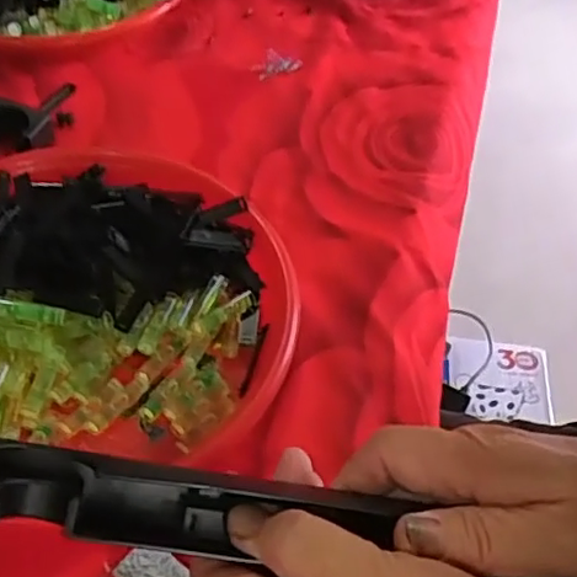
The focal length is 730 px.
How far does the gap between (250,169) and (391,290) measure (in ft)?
0.475

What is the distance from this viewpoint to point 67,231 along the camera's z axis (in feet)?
1.408

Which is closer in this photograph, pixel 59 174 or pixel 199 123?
pixel 59 174

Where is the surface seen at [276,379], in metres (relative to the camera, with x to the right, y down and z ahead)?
(-0.007, 0.052, 0.411)

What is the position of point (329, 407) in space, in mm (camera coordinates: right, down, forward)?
(23, 69, 414)

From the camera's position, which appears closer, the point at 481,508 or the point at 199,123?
the point at 481,508

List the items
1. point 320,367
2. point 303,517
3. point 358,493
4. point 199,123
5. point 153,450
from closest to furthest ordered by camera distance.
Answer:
point 303,517
point 358,493
point 153,450
point 320,367
point 199,123

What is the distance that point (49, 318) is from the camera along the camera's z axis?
15.88 inches

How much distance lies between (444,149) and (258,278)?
213 millimetres

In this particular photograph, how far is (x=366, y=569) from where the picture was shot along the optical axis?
224 millimetres

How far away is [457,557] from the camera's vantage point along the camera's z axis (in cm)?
24.9

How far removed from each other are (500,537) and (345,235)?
0.280 m

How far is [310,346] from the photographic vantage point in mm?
437

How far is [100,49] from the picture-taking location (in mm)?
575

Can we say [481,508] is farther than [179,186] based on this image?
No

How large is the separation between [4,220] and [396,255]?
25.0 cm

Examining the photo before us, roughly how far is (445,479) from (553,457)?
0.039 metres

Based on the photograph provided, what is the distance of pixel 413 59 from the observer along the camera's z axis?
2.074ft

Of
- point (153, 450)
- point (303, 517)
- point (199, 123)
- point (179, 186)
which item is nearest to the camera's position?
point (303, 517)

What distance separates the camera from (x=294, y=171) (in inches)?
20.97

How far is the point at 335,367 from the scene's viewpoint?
428 mm

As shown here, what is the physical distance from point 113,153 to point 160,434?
7.88 inches

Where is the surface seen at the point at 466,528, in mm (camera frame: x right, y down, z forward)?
(63, 84, 251)
